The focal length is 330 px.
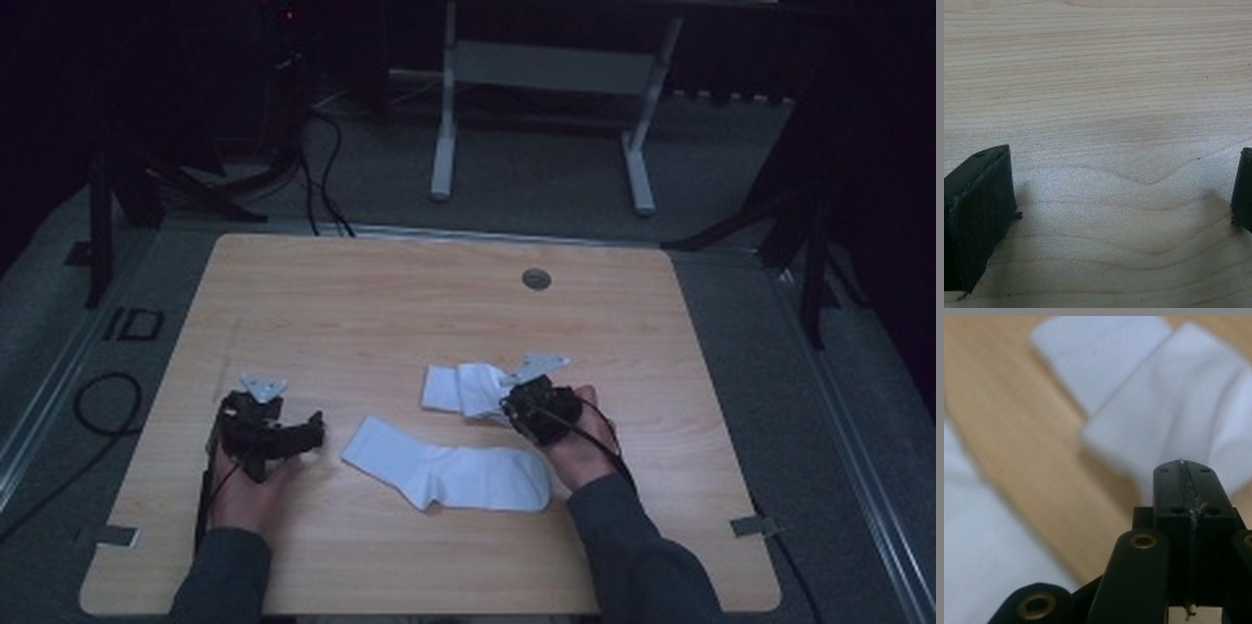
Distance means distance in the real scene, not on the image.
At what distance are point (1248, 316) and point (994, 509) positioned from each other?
0.600ft

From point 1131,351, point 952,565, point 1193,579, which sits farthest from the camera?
point 1131,351

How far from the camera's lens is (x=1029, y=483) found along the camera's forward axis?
155 mm

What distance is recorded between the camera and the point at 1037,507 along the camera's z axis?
0.494 ft

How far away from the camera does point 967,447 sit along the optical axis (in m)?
0.162

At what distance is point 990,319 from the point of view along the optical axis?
19.0 cm

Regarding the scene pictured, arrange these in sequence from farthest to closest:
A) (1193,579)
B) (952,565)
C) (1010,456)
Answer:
(1010,456)
(952,565)
(1193,579)

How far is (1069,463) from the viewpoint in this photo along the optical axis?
6.24 inches

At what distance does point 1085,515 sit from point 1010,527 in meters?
0.032

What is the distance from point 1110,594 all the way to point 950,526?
0.106m

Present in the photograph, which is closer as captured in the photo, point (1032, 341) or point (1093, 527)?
point (1093, 527)

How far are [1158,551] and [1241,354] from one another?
6.30 inches

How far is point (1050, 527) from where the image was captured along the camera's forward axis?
14.7 cm

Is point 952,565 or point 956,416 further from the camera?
point 956,416

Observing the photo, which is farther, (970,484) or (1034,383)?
(1034,383)

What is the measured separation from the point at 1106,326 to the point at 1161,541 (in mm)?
153

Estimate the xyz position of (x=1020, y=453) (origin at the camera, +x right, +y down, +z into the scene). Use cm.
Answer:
(-3.5, -0.8, 16.0)

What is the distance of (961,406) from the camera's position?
0.170 meters

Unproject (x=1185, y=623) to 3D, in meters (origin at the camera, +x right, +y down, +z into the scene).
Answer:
(0.036, 0.063, 0.129)

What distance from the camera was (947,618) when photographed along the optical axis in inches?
5.19

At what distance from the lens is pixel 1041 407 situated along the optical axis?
17.0 centimetres

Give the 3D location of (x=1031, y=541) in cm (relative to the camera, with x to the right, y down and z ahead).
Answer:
(-2.7, 3.0, 14.2)

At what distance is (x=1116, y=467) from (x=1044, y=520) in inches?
1.54
